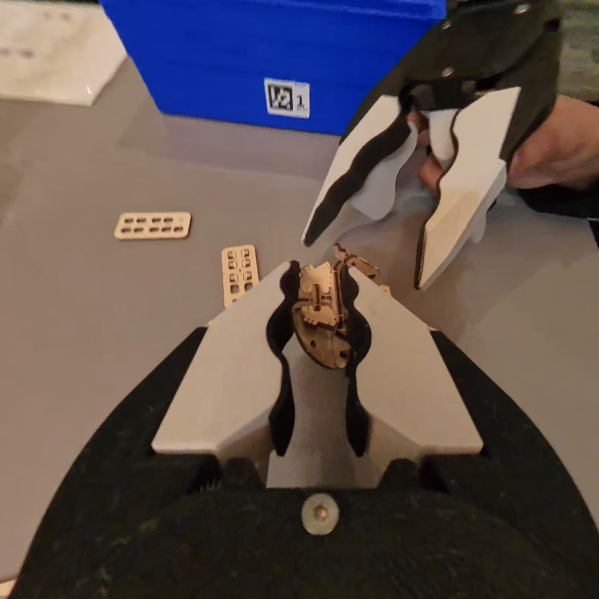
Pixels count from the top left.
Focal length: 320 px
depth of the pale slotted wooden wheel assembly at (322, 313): 5.2in
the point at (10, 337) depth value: 8.6in
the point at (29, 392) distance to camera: 7.9in
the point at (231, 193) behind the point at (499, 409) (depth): 8.3in
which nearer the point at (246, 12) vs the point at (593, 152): the point at (593, 152)
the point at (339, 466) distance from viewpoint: 6.7in
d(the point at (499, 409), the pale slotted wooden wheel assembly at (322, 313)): 3.0in
